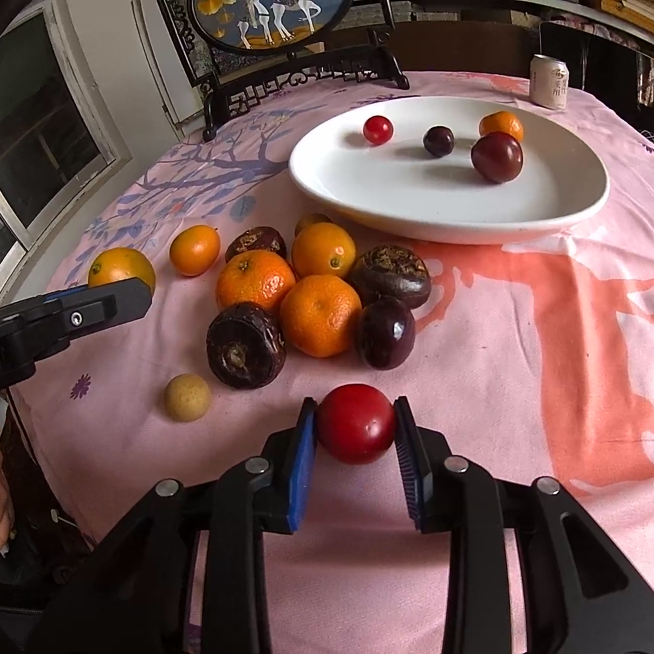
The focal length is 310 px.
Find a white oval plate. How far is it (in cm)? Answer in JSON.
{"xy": [438, 229], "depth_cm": 13.9}
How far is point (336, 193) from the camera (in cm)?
20.8
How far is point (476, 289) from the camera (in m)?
0.154
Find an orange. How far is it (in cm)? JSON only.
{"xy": [121, 267], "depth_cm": 10.8}
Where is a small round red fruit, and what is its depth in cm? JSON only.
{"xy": [356, 423], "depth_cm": 10.1}
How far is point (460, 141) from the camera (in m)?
0.242
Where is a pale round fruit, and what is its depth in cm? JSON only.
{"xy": [187, 398], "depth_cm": 12.6}
